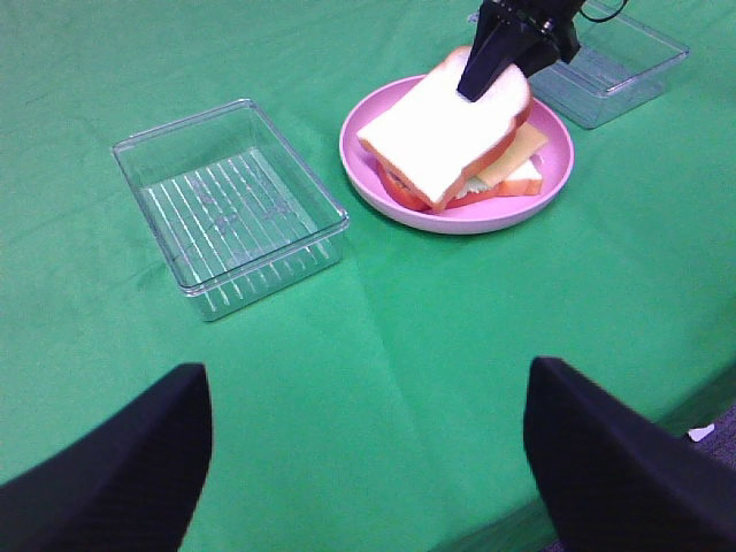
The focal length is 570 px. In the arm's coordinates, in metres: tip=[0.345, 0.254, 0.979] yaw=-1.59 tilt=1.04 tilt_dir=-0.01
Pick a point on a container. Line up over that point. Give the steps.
Container: at (246, 223)
Where the gripper would land: below the picture
Offset right in the picture: about -0.102 m
Offset up in the picture: about 0.277 m
Picture right, in the arm's axes = (cos(yaw), sin(yaw)) = (cos(-1.59), sin(-1.59)) = (-0.019, -1.000)
Picture up, in the arm's axes = (-sin(yaw), cos(yaw)) = (1.000, -0.019)
Move = offset right * picture right + offset up * picture up = -0.102 * (-0.019, -1.000) + 0.277 * (1.000, -0.019) = (0.279, 0.097) m
Goal = tip + move = (0.345, 0.254) + (0.279, 0.097) = (0.624, 0.351) m
Length of the move = sqrt(0.279^2 + 0.097^2) = 0.295 m
Lined up already (within 0.02 m)? 0.295 >= 0.02, so no
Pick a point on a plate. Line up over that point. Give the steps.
Plate: at (497, 213)
Where the gripper would land: below the picture
Offset right in the picture: about 0.115 m
Offset up in the picture: about 0.280 m
Picture right, in the arm's axes = (cos(yaw), sin(yaw)) = (cos(-1.59), sin(-1.59)) = (-0.019, -1.000)
Picture up, in the arm's axes = (-sin(yaw), cos(yaw)) = (1.000, -0.019)
Move = offset right * picture right + offset up * picture up = 0.115 * (-0.019, -1.000) + 0.280 * (1.000, -0.019) = (0.278, -0.120) m
Goal = tip + move = (0.345, 0.254) + (0.278, -0.120) = (0.623, 0.134) m
Length of the move = sqrt(0.278^2 + (-0.120)^2) = 0.303 m
Lined up already (within 0.02 m)? 0.303 >= 0.02, so no
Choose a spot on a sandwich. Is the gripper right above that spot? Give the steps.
Sandwich: at (449, 152)
Where the gripper would land: below the picture
Offset right in the picture: about 0.070 m
Offset up in the picture: about 0.304 m
Picture right, in the arm's axes = (cos(yaw), sin(yaw)) = (cos(-1.59), sin(-1.59)) = (-0.019, -1.000)
Picture up, in the arm's axes = (-sin(yaw), cos(yaw)) = (1.000, -0.019)
Move = offset right * picture right + offset up * picture up = 0.070 * (-0.019, -1.000) + 0.304 * (1.000, -0.019) = (0.303, -0.076) m
Goal = tip + move = (0.345, 0.254) + (0.303, -0.076) = (0.648, 0.178) m
Length of the move = sqrt(0.303^2 + (-0.076)^2) = 0.312 m
Lined up (within 0.02 m)? 0.312 >= 0.02, so no
